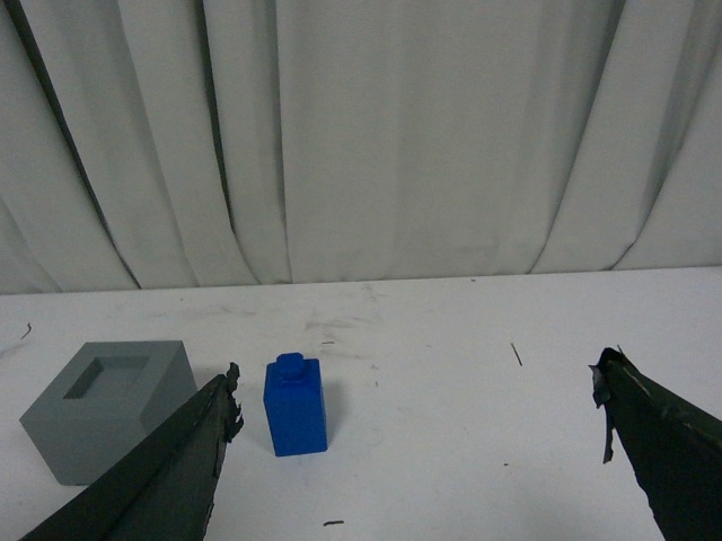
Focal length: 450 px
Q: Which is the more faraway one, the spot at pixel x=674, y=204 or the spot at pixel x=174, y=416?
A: spot at pixel x=674, y=204
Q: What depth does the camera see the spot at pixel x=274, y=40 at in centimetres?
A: 44.2
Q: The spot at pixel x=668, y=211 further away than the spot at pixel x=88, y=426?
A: Yes.
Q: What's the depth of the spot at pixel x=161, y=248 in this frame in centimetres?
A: 57.9
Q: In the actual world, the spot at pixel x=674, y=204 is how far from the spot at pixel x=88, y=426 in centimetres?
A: 67.0
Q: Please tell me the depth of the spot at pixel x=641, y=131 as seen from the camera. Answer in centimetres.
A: 49.9
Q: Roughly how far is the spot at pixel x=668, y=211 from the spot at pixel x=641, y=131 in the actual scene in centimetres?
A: 13.1
